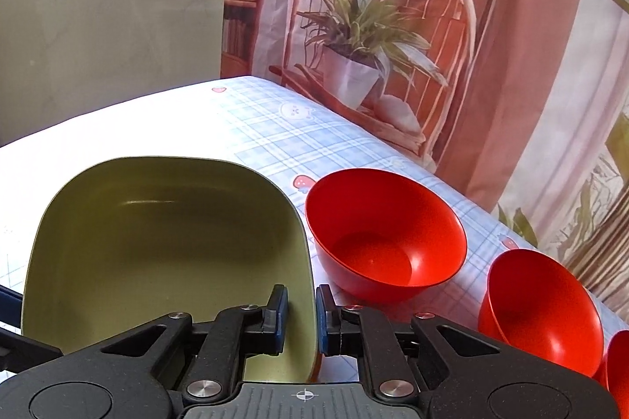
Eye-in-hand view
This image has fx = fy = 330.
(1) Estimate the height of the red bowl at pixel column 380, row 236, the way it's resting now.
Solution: 5.1 centimetres.
